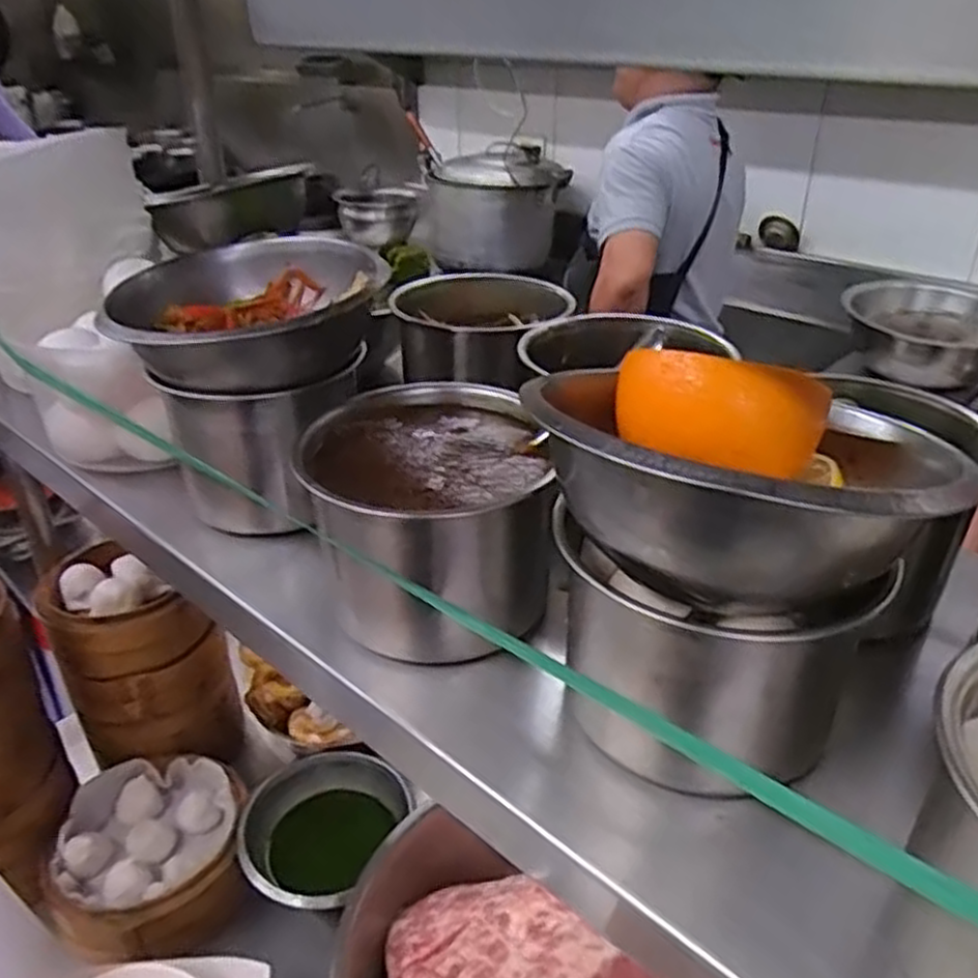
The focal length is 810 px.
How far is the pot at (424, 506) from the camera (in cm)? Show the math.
Endpoints: (427, 383), (427, 666)
Actual span ≈ 13.5 cm
Apparent span = 666 - 383 = 283 px
Depth = focal length × actual span / apparent span = 810 × 13.5 / 283 = 38.6 cm
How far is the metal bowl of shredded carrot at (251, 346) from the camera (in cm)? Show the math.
Endpoints: (97, 328), (390, 274)
Actual span ≈ 16.2 cm
Apparent span = √((390 - 97)² + (328 - 274)²) = 298 px
Depth = focal length × actual span / apparent span = 810 × 16.2 / 298 = 44.0 cm
